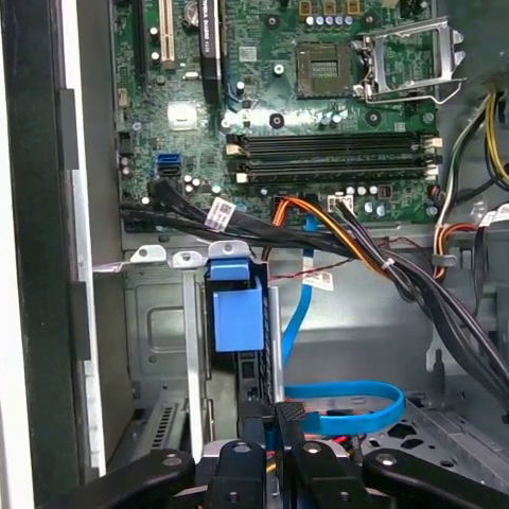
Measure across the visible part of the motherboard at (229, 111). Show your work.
Actual size ≈ 24.7 cm
Edge pixels: (117, 111), (435, 111)
Apparent size = 435 - 117 = 318 px
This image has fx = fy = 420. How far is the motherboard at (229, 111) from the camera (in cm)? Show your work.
Distance = focal length · actual size / apparent size = 420 · 24.7 / 318 = 32.6 cm
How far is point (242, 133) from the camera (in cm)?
32.2
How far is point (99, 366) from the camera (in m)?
0.174
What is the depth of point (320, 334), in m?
0.348
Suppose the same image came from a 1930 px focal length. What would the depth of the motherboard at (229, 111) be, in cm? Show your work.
Distance = focal length · actual size / apparent size = 1930 · 24.7 / 318 = 149.9 cm
